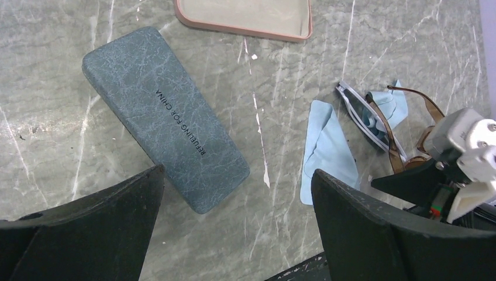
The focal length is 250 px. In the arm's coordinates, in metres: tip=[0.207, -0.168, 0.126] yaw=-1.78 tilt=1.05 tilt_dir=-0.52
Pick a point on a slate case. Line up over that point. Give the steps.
Slate case: at (138, 77)
Going straight down, the gripper lands at: (196, 168)
Offset right in the image ≈ -0.051 m
Offset up in the image ≈ 0.072 m
Image right, in the arm's axes = (cos(yaw), sin(yaw)) = (cos(-1.78), sin(-1.78)) = (-0.208, -0.978)
Image up, in the arm's axes = (-sin(yaw), cos(yaw)) = (0.978, -0.208)
Move = offset right × image right + offset up × image up = -0.051 × (-0.208, -0.978) + 0.072 × (0.978, -0.208) = (0.081, 0.035) m
New position = tip + move = (0.207, -0.168) + (0.081, 0.035) = (0.288, -0.133) m
Distance to move = √(0.081² + 0.035²) = 0.088 m
Lined up before the move (within 0.02 m)? 0.088 ≥ 0.02, so no
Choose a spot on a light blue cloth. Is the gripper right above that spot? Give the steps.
Light blue cloth: at (327, 156)
Going straight down, the gripper lands at: (196, 168)
Offset right in the image ≈ 0.184 m
Offset up in the image ≈ 0.016 m
Image right, in the arm's axes = (cos(yaw), sin(yaw)) = (cos(-1.78), sin(-1.78)) = (-0.208, -0.978)
Image up, in the arm's axes = (-sin(yaw), cos(yaw)) = (0.978, -0.208)
Move = offset right × image right + offset up × image up = 0.184 × (-0.208, -0.978) + 0.016 × (0.978, -0.208) = (-0.023, -0.183) m
New position = tip + move = (0.207, -0.168) + (-0.023, -0.183) = (0.184, -0.351) m
Distance to move = √((-0.023)² + (-0.183)²) = 0.184 m
Lined up (within 0.02 m)? 0.184 ≥ 0.02, so no
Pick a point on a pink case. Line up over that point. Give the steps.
Pink case: at (267, 19)
Going straight down, the gripper lands at: (196, 168)
Offset right in the image ≈ 0.086 m
Offset up in the image ≈ 0.174 m
Image right, in the arm's axes = (cos(yaw), sin(yaw)) = (cos(-1.78), sin(-1.78)) = (-0.208, -0.978)
Image up, in the arm's axes = (-sin(yaw), cos(yaw)) = (0.978, -0.208)
Move = offset right × image right + offset up × image up = 0.086 × (-0.208, -0.978) + 0.174 × (0.978, -0.208) = (0.152, -0.120) m
New position = tip + move = (0.207, -0.168) + (0.152, -0.120) = (0.359, -0.288) m
Distance to move = √(0.152² + (-0.120)²) = 0.194 m
Lined up before the move (within 0.02 m)? 0.194 ≥ 0.02, so no
